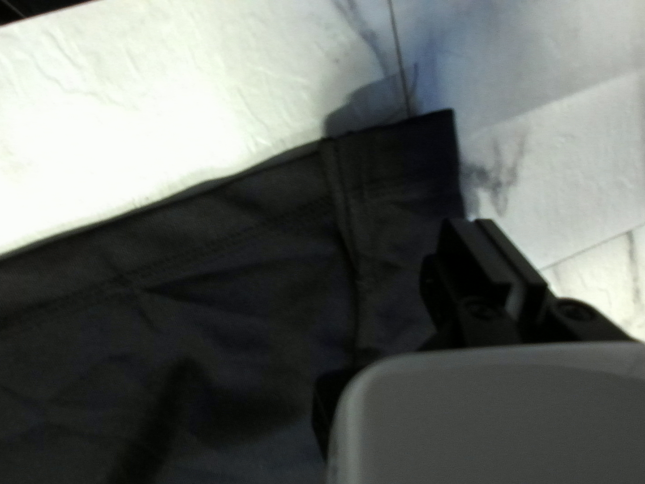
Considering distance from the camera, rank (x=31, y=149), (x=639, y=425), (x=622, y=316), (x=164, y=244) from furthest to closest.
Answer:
(x=622, y=316), (x=164, y=244), (x=31, y=149), (x=639, y=425)

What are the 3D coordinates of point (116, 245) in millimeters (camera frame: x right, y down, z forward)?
(-70, 1, 154)

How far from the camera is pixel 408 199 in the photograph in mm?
179

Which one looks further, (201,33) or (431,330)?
(431,330)

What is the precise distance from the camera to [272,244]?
17.4 centimetres

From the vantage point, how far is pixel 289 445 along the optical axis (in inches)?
7.79

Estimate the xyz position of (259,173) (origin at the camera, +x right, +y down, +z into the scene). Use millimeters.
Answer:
(-22, -24, 164)

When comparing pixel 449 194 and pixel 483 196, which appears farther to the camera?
pixel 483 196

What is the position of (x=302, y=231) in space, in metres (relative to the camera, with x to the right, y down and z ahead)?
(-0.008, -0.004, 0.176)

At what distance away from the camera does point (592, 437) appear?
0.218 ft

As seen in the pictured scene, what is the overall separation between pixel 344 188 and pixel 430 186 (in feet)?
0.11

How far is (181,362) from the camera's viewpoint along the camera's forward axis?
0.571 ft

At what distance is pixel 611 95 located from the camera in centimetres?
21.7

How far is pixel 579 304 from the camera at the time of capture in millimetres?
119

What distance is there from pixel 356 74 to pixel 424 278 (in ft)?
0.25

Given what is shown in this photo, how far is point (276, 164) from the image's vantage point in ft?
0.55

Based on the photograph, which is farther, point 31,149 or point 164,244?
point 164,244

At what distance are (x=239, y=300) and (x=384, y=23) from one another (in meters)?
0.11

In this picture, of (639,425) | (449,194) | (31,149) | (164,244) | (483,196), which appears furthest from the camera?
(483,196)

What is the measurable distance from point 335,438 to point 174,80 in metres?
0.12

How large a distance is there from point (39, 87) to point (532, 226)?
204 mm

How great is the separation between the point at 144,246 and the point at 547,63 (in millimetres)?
173

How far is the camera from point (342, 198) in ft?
0.57
